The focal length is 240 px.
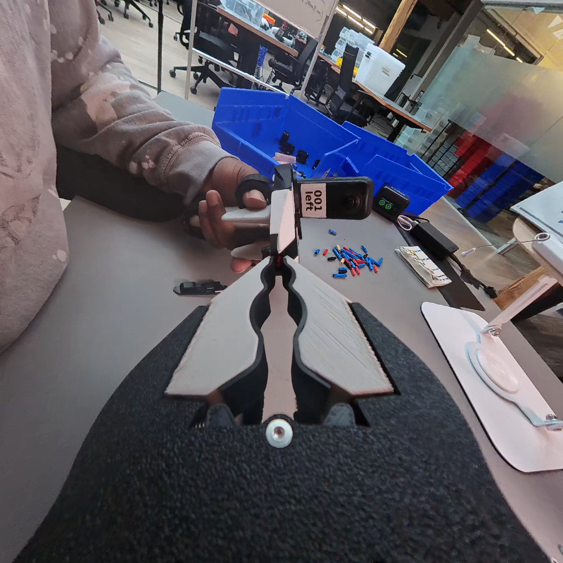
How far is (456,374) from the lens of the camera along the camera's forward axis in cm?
31.6

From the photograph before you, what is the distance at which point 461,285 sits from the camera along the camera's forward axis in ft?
1.67

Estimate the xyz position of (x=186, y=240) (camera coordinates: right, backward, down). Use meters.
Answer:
(-0.117, -0.289, -0.050)

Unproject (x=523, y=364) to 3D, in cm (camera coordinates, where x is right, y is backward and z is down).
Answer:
(40.9, -39.9, 14.1)

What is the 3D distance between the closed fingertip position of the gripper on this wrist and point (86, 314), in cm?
17.0

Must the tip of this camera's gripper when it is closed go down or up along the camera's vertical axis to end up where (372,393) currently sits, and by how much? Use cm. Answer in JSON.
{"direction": "down", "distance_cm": 4.5}

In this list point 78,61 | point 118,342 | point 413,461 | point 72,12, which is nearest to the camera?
point 413,461

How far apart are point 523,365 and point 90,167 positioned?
2.317ft

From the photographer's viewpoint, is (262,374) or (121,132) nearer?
(262,374)

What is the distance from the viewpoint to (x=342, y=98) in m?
2.91

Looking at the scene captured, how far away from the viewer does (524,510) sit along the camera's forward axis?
0.23 meters

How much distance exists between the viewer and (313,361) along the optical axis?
7.2 centimetres

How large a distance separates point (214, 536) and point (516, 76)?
5860 millimetres

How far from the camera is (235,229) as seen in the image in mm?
233

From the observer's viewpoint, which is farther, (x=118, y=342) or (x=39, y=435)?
(x=118, y=342)

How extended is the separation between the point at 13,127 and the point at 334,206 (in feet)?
0.84

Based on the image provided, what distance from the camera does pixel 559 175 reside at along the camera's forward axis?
9.721 feet

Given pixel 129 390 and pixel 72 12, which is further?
pixel 72 12

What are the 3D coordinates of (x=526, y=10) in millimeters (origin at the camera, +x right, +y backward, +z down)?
(3709, -3580, -4109)

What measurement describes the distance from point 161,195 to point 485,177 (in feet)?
17.64

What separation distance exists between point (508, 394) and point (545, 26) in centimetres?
596.6

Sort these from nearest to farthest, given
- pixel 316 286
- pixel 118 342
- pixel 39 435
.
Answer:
pixel 316 286
pixel 39 435
pixel 118 342

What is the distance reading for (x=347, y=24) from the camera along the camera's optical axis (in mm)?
4950

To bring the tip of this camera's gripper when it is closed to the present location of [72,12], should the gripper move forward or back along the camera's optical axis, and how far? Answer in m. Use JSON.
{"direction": "forward", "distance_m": 0.069}

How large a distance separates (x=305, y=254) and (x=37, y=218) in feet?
0.95

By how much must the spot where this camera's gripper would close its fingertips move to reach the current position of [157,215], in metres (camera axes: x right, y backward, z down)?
(-0.151, -0.135, -0.067)

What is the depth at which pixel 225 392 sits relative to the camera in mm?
64
